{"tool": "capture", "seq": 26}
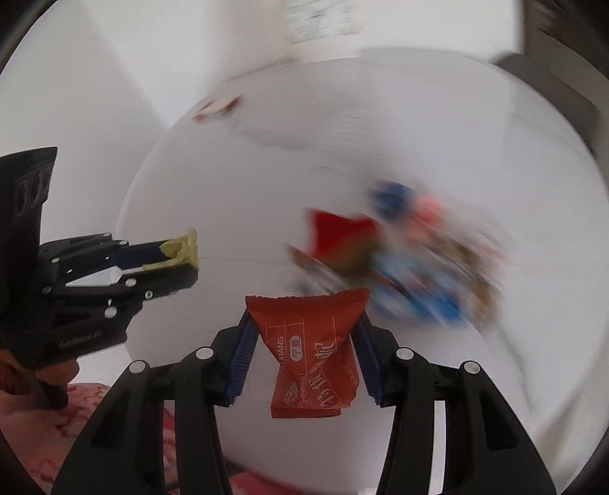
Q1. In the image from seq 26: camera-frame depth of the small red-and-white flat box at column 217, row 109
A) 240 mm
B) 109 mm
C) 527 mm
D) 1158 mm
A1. C

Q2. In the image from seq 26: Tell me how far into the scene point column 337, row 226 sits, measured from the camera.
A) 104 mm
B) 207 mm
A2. B

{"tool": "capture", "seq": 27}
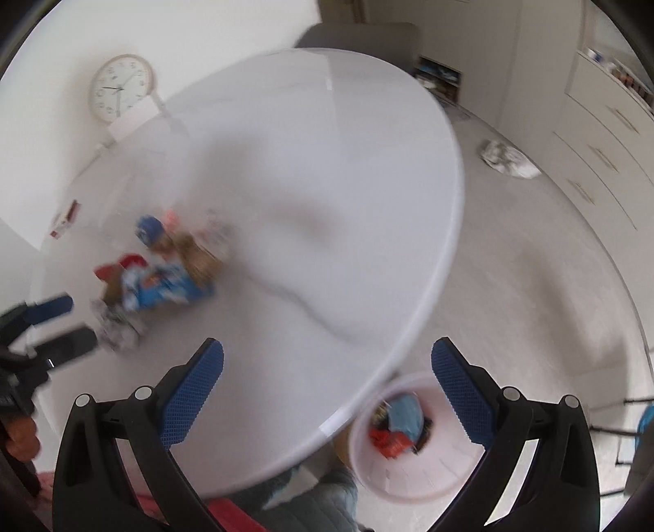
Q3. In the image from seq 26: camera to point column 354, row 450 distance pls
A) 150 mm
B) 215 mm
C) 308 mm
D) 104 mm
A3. A

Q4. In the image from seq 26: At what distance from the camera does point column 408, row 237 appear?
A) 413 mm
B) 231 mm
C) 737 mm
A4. B

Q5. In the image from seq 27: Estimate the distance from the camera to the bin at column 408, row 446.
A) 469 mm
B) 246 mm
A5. A

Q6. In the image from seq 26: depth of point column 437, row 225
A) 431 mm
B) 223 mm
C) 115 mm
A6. B

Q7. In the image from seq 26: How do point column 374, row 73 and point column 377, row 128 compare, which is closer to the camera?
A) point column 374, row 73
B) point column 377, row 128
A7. B

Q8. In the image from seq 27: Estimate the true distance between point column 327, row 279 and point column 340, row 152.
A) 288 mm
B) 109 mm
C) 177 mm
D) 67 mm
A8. C

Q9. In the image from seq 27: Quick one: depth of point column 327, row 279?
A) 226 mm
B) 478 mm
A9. A

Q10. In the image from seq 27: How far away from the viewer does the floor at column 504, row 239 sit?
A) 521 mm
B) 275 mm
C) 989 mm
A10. C

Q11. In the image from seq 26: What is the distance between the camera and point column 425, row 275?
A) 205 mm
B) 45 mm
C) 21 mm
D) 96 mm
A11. A

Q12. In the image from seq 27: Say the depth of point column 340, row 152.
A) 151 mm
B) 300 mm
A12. B

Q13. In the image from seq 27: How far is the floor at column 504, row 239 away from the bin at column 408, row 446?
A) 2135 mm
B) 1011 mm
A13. B

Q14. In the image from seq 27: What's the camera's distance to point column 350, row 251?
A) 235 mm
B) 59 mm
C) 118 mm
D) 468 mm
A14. A

